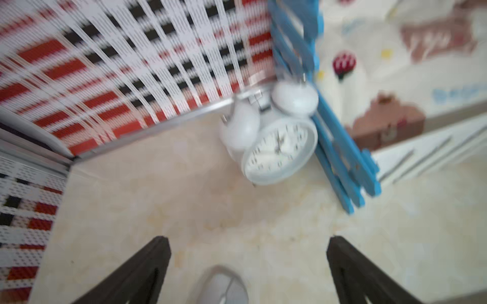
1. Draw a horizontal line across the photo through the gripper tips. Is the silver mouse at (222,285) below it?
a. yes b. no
a.
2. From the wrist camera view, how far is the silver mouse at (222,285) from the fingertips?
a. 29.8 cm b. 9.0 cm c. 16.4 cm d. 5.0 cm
c.
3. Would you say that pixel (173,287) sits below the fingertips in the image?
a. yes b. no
a.
